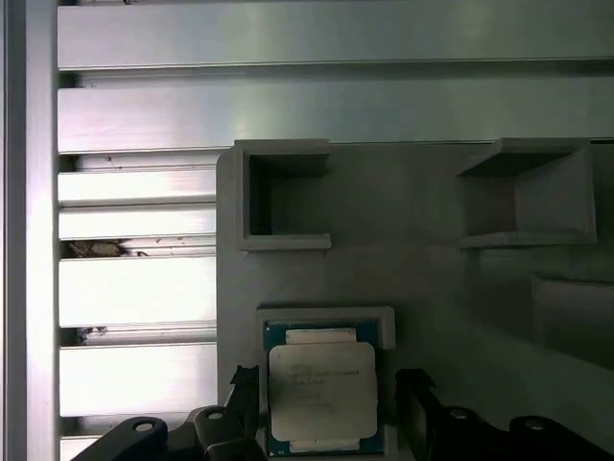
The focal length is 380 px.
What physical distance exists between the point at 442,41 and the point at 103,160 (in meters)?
0.170

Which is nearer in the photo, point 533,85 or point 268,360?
point 268,360

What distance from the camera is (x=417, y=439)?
117 mm

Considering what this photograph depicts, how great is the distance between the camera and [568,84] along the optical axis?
7.07 inches

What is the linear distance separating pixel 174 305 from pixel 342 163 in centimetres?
10.0

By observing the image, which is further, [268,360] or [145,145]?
[145,145]

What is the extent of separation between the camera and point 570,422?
0.168m

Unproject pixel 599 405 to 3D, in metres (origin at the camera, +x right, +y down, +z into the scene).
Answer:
(0.131, 0.077, 0.169)

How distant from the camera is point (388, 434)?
0.502 feet

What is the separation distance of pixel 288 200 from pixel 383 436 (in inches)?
4.19

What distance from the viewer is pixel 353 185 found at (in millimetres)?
170

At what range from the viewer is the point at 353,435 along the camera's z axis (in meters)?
0.152

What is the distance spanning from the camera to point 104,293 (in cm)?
17.2

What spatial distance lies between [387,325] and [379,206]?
0.052 m

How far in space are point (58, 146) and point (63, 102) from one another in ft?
0.068

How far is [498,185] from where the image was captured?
0.171m

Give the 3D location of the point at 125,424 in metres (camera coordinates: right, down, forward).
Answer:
(-0.046, 0.048, 0.095)

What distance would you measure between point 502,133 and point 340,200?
84 mm

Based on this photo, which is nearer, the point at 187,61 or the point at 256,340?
the point at 256,340

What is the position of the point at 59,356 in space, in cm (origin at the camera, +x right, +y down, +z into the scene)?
(-11.2, 5.5, 17.0)

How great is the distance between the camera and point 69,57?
0.176 m
